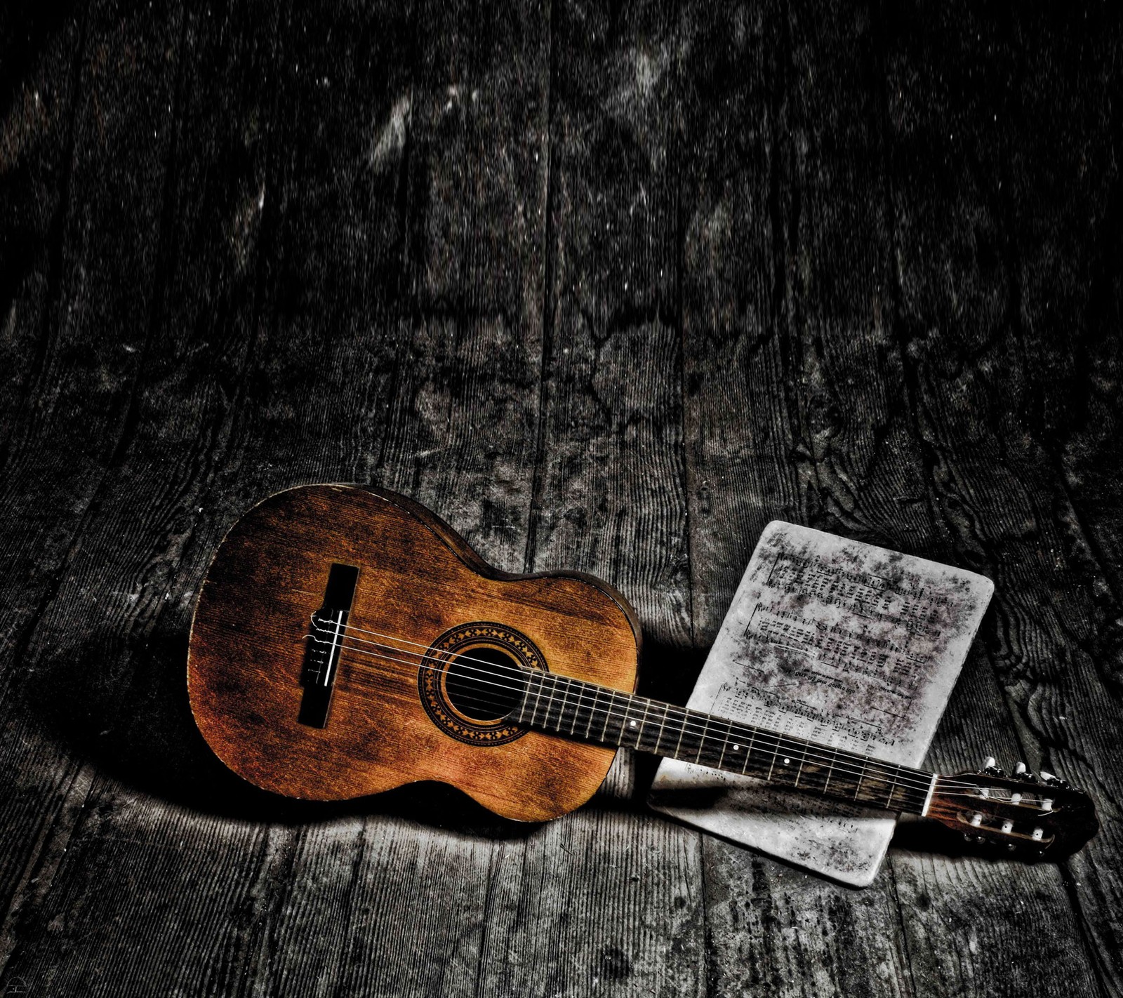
1. What's the minimum gripper opening that fits around the sheet music? Round it. Tell me briefly.
0.3 meters
2. Between the guitar string at (844, 770) and the guitar bridge, who has larger size in reality? Tell me briefly.
the guitar string
3. How long is the acoustic guitar please? Round it. Tell me briefly.
Somewhere around 1.0 meters.
4. Between the guitar neck at (718, 742) and the guitar bridge at (326, 646), how far is it? Round it. Tell me briefly.
Roughly 0.4 meters.
5. What's the distance to the acoustic guitar from the camera position? Round it. Tell me briefly.
I'd say 1.3 meters.
6. Give me the longest visible dimension of the guitar neck. Round it. Tell me briefly.
Probably 0.4 meters.
7. Estimate the real-world distance between the sheet music at (825, 685) and the acoustic guitar at (491, 681). Round it. Tell me briefly.
Approximately 0.4 meters.
